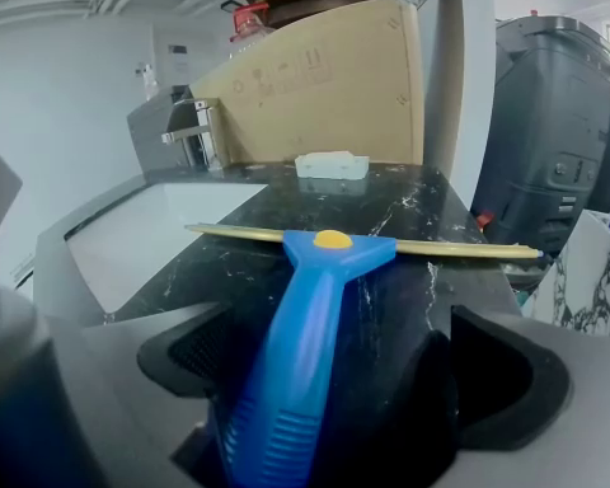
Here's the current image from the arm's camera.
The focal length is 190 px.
How far is the surface at (x=360, y=47) to the surface at (x=198, y=108)?
That's roughly 0.363 metres.
the surface at (x=362, y=319) further than 0.2 metres from cam
nope
How far is it from the surface at (x=332, y=191) over to the surface at (x=362, y=319)?
roughly 0.193 metres
Of the two, the surface at (x=467, y=150) and the surface at (x=360, y=47), which one is farther back?
The surface at (x=467, y=150), I'd say.
